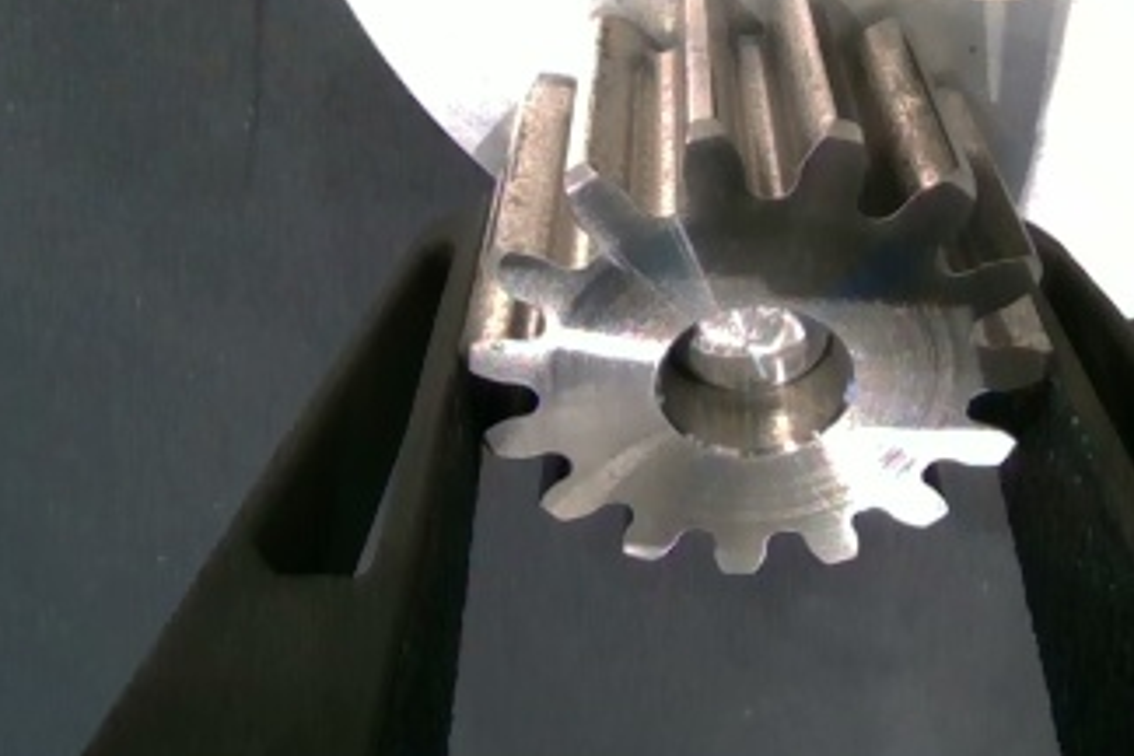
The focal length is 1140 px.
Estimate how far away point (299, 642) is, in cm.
7.2
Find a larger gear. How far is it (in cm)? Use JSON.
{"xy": [754, 313], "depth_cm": 10.4}
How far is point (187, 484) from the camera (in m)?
0.168
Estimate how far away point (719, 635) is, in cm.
18.5
